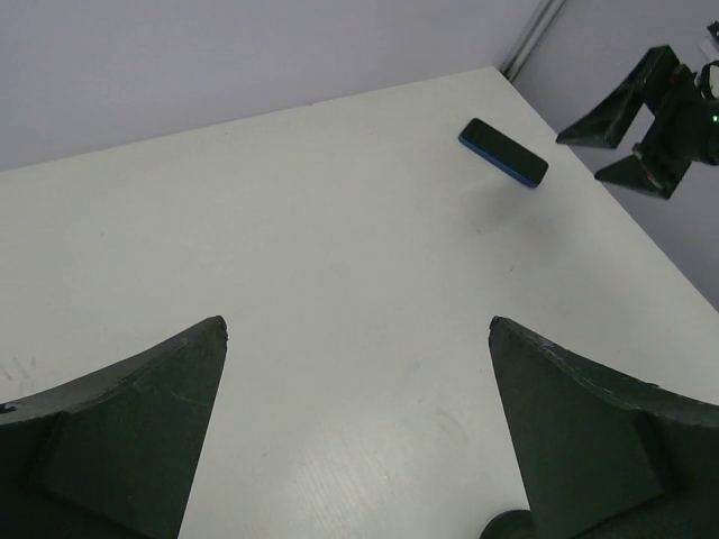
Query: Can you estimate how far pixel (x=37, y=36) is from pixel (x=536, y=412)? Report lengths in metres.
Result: Roughly 0.494 m in a straight line.
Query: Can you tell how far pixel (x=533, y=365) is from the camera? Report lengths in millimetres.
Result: About 113 mm.
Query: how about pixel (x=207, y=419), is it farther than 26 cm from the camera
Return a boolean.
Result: false
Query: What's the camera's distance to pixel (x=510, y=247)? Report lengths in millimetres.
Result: Roughly 615 mm from the viewpoint.
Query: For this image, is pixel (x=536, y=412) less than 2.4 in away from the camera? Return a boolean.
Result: false
